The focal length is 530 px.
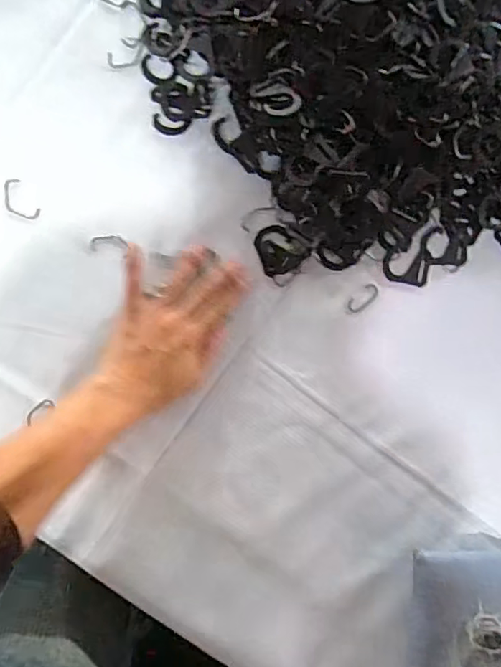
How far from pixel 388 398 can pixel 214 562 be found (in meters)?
0.213

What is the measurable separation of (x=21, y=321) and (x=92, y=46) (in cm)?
25.1

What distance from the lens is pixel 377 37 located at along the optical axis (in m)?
0.447

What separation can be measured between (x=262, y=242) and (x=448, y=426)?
0.246 m

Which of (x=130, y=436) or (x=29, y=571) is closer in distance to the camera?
(x=130, y=436)

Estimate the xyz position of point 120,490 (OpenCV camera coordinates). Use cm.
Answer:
(-11.2, 13.5, 45.3)

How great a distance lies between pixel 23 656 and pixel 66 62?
0.506m

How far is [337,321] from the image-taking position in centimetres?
48.3

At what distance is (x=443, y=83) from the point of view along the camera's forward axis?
45.0 centimetres

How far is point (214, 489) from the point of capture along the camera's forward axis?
461 mm

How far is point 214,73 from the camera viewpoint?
18.41 inches

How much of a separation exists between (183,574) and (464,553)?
0.244m

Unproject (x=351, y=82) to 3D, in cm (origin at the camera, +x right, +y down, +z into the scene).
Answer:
(8.7, -21.6, 45.3)

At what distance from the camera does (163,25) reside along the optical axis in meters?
0.467

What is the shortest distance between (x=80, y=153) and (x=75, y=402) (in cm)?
22.2

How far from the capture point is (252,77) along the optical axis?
464 mm

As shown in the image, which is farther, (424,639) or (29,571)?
(29,571)

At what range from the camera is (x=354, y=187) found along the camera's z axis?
47.3 cm

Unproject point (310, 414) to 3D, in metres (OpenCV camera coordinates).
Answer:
(0.054, 0.074, 0.476)

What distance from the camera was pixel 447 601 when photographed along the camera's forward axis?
452mm
